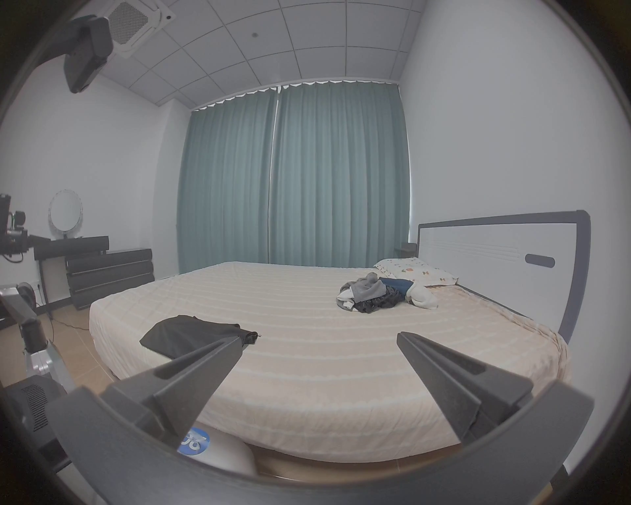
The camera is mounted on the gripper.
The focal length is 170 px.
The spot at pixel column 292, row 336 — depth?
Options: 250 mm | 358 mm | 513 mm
513 mm
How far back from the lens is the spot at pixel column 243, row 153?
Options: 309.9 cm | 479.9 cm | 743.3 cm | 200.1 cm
200.1 cm
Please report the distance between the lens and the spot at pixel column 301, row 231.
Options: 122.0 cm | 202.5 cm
202.5 cm
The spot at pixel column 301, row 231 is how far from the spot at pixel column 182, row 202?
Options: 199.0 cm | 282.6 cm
199.0 cm
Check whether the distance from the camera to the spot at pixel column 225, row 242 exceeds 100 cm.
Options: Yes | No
Yes
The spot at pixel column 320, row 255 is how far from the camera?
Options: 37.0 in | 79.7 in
79.7 in
